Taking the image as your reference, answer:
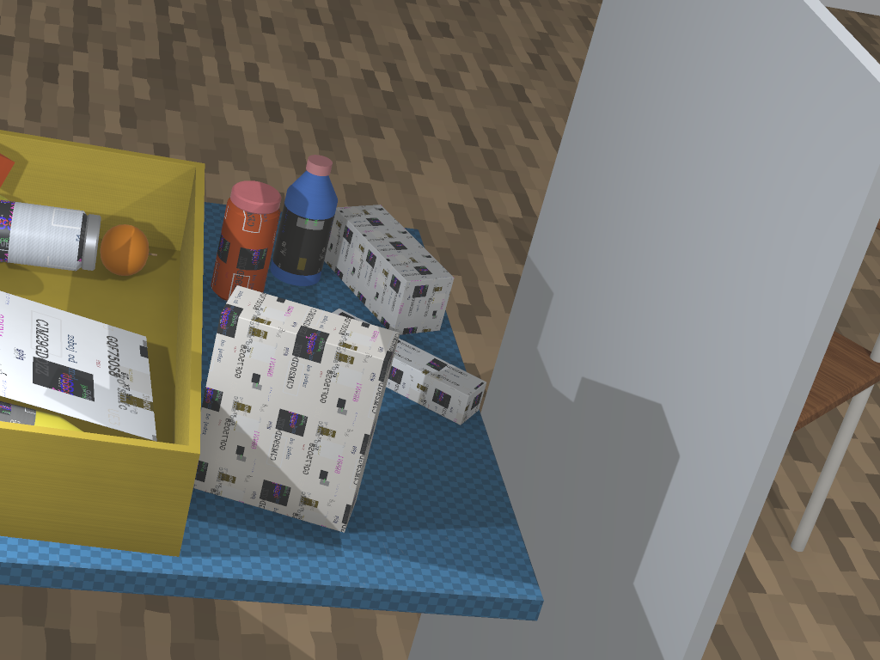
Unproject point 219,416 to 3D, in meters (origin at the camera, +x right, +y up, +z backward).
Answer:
(-0.214, -0.084, -1.698)

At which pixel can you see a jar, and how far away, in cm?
(48, 236), 191.0 cm

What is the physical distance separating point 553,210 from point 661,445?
524 mm

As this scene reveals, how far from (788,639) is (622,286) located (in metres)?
1.448

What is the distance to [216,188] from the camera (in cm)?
432.4

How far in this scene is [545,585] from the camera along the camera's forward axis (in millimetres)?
2205

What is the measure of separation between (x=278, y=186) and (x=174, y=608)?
5.520ft

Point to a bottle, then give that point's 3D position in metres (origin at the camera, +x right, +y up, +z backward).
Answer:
[305,225], at (-0.161, 0.125, -2.102)

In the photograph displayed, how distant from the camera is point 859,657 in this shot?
3.291m

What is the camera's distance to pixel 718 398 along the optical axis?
1772mm

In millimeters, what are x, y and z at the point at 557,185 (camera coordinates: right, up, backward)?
(156, 192, -2329)

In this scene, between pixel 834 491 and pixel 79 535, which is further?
pixel 834 491

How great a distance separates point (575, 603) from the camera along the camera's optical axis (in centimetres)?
209.7

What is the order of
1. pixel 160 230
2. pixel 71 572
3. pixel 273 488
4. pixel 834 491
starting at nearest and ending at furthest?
pixel 71 572
pixel 273 488
pixel 160 230
pixel 834 491

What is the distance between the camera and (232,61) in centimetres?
503.3

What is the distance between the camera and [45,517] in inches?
63.28

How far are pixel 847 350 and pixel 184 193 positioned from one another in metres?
1.656

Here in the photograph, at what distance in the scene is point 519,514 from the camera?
2.331 meters

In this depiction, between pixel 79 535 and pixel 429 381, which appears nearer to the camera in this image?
pixel 79 535
